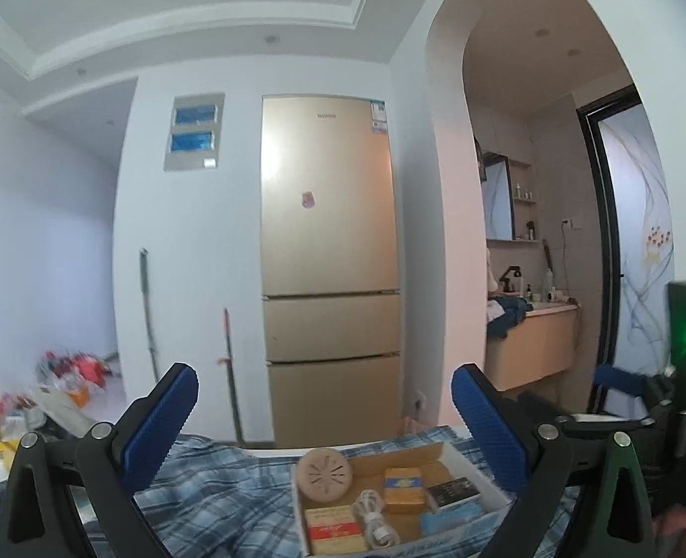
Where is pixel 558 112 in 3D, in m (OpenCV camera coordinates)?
(1.628, -1.225, 1.598)

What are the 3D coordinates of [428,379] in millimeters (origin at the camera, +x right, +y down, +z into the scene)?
(435, 503, 1437)

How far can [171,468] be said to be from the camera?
0.320 meters

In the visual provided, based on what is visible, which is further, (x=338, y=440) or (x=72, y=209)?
(x=72, y=209)

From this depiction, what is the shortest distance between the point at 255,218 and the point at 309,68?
1.047 meters

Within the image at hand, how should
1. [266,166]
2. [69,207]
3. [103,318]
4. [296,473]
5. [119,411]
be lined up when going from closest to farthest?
[296,473]
[266,166]
[119,411]
[69,207]
[103,318]

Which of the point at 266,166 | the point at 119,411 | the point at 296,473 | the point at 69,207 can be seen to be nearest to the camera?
the point at 296,473

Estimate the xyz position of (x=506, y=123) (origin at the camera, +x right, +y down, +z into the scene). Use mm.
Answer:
(1275, -1185, 1883)

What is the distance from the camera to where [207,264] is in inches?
59.06

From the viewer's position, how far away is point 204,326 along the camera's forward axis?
4.920ft

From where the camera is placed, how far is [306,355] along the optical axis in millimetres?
1102

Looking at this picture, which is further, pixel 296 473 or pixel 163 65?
pixel 163 65

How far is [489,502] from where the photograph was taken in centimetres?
27.7

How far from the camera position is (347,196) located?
44.42 inches

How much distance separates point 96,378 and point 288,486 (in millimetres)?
2752

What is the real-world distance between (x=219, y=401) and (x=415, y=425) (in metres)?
1.071

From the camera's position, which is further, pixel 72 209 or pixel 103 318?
pixel 103 318

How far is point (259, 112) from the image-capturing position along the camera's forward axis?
1.538m

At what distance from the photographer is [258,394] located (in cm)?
156.0

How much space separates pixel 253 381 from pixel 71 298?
2.281 metres

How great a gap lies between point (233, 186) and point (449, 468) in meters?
1.575

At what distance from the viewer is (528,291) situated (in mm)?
1884

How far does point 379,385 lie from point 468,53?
1.854m
